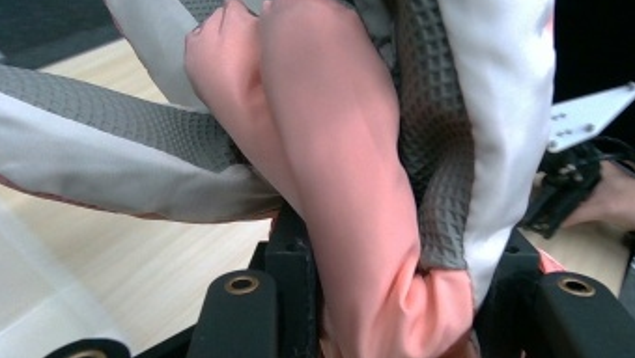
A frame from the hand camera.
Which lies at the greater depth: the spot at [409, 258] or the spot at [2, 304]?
the spot at [2, 304]
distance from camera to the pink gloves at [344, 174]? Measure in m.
0.07 m
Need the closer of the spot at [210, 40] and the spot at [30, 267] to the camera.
the spot at [210, 40]
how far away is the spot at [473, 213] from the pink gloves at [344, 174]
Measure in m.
0.02 m
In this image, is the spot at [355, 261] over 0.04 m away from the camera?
yes
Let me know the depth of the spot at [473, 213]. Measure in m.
0.07 m
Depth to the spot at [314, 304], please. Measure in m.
0.08 m
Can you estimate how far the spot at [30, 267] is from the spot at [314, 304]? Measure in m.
0.26 m
